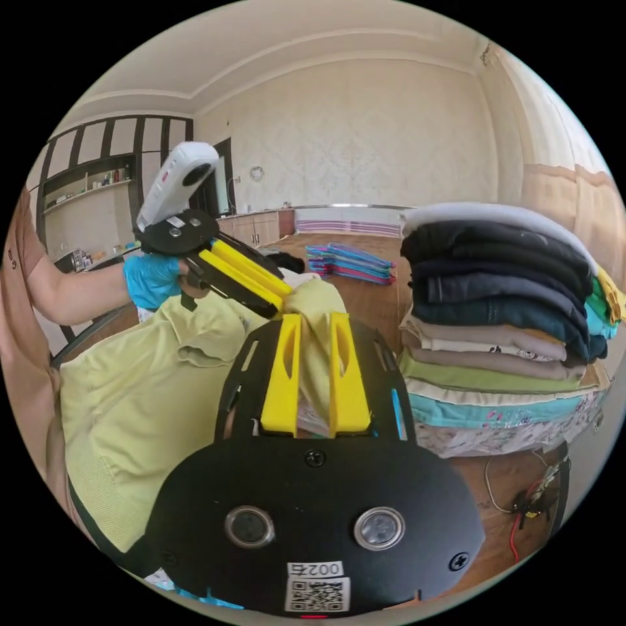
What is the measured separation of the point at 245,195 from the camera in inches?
92.57

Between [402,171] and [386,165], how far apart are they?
7.52 inches

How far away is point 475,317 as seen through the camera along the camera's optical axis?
7.53 inches

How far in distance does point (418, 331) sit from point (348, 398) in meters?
0.330

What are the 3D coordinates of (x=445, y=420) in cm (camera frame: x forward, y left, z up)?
(28.0, -26.9, -21.5)

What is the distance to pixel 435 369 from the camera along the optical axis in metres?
0.288

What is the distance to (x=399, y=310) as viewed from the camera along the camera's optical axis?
531mm

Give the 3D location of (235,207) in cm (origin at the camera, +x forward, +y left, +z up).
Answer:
(250.5, 129.5, 174.2)

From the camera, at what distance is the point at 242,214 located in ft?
6.837

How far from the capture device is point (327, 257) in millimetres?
732

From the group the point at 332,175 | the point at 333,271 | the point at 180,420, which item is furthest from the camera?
the point at 332,175

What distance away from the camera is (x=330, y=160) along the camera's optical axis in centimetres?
175.5

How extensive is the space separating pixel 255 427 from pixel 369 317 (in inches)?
18.73

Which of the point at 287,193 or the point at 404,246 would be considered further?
the point at 287,193

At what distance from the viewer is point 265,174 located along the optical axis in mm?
2099

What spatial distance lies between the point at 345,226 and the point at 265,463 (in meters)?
2.359

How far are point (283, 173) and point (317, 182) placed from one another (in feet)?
1.717

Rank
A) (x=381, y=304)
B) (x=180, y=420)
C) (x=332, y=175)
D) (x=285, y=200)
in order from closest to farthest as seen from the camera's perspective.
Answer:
(x=180, y=420), (x=381, y=304), (x=332, y=175), (x=285, y=200)

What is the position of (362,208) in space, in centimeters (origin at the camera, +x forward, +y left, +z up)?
(193.9, -57.8, 127.6)

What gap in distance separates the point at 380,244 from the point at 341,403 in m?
1.741

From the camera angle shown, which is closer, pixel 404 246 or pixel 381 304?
pixel 404 246

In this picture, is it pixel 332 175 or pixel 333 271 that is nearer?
pixel 333 271

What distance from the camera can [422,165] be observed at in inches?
55.62
